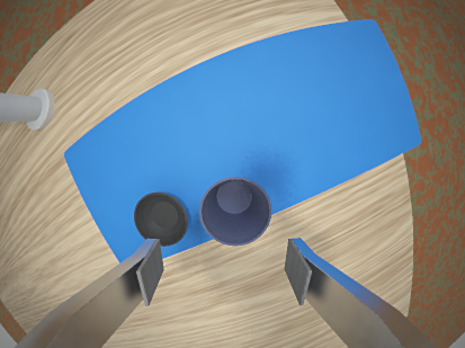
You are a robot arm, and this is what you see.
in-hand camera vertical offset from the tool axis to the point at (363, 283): Down 215mm
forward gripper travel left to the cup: 209mm
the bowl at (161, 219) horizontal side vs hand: Left
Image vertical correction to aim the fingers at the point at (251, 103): Up
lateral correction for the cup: Right
